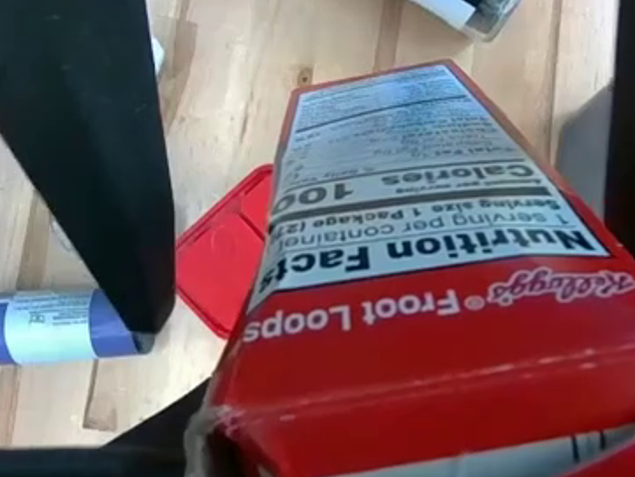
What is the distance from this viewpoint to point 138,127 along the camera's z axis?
86mm

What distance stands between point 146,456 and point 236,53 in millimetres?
301

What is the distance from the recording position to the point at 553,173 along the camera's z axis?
7.1 cm

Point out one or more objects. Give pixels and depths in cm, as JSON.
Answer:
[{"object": "box", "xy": [431, 275], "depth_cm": 5.3}]

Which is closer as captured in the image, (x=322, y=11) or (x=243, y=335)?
(x=243, y=335)

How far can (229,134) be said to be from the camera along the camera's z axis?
0.32m

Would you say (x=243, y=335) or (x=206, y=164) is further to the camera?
(x=206, y=164)

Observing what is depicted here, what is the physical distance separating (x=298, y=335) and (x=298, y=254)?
0.044ft

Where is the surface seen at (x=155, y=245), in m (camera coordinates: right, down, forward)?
(-0.024, 0.001, 0.088)

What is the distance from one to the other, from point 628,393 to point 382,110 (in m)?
0.07

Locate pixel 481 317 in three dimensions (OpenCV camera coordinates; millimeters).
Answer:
(14, 7, 47)

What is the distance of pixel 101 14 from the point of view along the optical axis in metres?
0.08

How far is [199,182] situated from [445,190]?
259 mm

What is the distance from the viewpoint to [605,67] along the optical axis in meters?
0.32

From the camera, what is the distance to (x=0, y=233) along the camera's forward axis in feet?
1.01

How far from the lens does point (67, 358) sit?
0.926ft

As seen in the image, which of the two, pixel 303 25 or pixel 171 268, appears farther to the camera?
pixel 303 25

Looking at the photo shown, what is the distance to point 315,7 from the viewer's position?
0.32 meters
